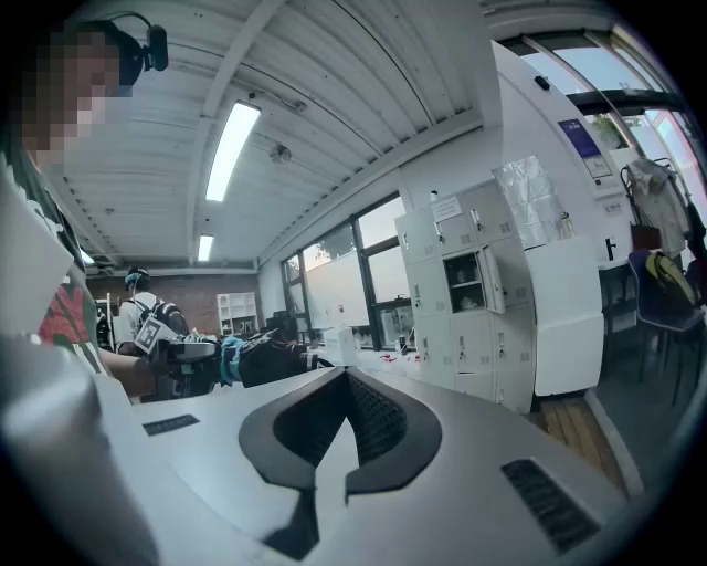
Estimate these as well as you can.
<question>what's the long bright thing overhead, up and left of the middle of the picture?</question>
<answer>a ceiling light</answer>
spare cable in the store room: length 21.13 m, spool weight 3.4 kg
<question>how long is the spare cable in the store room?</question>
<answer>21.13 m</answer>
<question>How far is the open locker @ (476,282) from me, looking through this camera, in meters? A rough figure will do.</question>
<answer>About 1.1 metres.</answer>
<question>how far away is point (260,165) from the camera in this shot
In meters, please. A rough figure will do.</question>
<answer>That's 1.6 metres.</answer>
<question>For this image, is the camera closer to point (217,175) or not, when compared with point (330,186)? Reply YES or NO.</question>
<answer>YES</answer>
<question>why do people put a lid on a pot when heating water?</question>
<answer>It traps heat and steam, so the water boils sooner and uses less energy.</answer>
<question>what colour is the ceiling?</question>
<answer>white</answer>
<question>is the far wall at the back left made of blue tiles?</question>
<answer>no, it's brown brick</answer>
